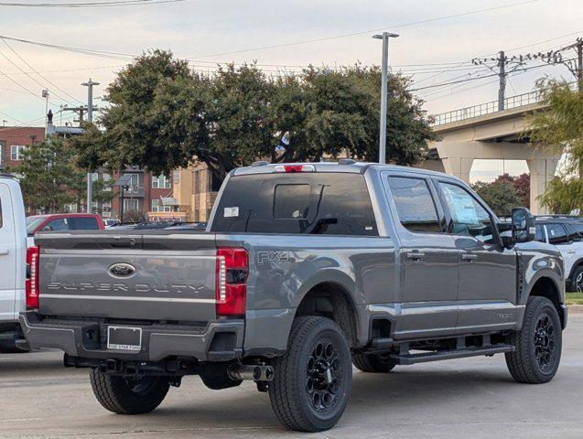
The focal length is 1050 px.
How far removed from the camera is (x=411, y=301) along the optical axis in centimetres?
902

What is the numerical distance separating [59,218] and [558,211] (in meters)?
19.9

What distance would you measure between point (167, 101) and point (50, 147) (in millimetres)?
26102

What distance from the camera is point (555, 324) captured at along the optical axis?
11094 mm

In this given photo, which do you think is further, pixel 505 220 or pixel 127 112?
pixel 127 112

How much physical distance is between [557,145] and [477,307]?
23354mm

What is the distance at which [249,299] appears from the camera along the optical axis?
7.25 meters

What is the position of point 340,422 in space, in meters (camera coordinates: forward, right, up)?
(8.52, 0.39, -1.65)

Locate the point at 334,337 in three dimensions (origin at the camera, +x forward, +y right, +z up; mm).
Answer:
(8094, 333, -916)

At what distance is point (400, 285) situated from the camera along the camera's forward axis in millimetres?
8867

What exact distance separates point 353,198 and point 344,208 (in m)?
0.12

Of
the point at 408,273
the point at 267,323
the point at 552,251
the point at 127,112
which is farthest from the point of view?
the point at 127,112

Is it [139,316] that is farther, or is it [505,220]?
[505,220]

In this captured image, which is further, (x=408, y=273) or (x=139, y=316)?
(x=408, y=273)

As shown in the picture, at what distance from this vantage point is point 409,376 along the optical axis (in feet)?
37.8

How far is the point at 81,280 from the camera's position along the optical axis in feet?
25.8

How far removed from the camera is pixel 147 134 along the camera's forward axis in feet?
150

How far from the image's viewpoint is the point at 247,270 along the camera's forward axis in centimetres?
725

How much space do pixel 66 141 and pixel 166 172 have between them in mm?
16378

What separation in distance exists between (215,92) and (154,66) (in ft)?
11.1

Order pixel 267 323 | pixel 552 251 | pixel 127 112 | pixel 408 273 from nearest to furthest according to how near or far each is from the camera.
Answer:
pixel 267 323 < pixel 408 273 < pixel 552 251 < pixel 127 112

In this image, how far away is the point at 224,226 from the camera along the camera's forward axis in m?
9.77

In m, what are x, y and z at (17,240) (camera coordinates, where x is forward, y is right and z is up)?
(11.23, -2.94, -0.23)
